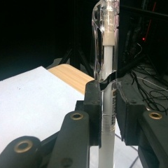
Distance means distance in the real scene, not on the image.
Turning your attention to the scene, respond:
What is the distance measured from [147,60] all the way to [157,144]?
6.862 ft

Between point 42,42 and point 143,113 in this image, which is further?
point 42,42

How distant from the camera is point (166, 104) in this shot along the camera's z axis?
133.1 cm

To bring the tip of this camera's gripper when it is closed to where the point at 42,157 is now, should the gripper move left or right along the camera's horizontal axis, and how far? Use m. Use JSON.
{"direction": "left", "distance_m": 0.033}

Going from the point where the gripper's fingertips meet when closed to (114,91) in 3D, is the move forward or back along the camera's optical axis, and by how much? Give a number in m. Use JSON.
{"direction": "back", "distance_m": 0.017}

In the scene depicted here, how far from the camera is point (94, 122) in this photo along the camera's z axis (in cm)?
7.6

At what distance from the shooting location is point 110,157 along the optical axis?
0.101 metres

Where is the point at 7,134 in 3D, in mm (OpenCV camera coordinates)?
(-140, 92, 289)

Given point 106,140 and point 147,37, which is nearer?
point 106,140

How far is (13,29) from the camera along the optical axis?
0.672m

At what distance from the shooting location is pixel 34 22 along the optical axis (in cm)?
72.3

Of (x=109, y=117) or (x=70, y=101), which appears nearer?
(x=109, y=117)

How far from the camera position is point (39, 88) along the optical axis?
1.314 ft

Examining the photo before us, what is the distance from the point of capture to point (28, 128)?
0.300 metres

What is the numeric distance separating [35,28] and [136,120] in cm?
76.6

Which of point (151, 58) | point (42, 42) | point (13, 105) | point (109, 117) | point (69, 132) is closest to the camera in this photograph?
point (69, 132)

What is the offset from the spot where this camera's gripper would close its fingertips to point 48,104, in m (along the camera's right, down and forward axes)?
(-0.097, 0.041, 0.244)

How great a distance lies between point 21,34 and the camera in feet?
2.305

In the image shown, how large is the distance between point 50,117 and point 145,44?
178.8cm

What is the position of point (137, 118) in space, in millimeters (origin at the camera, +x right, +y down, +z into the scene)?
(26, 17, 73)

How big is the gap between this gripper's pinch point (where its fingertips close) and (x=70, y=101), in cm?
26.0

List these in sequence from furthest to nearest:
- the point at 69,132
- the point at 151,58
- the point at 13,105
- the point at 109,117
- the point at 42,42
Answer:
the point at 151,58 → the point at 42,42 → the point at 13,105 → the point at 109,117 → the point at 69,132

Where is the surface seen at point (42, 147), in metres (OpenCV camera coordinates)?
(-0.017, 0.026, 0.064)

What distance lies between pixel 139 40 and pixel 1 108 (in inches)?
68.00

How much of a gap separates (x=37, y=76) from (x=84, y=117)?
40.2 cm

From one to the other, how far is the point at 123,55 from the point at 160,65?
397mm

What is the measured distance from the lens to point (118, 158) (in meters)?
0.254
